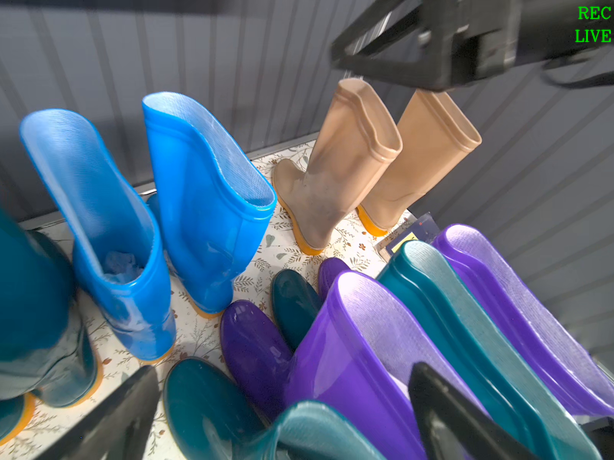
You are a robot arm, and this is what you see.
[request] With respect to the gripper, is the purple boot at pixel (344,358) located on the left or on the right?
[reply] right
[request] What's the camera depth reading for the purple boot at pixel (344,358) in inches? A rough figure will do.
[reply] 7
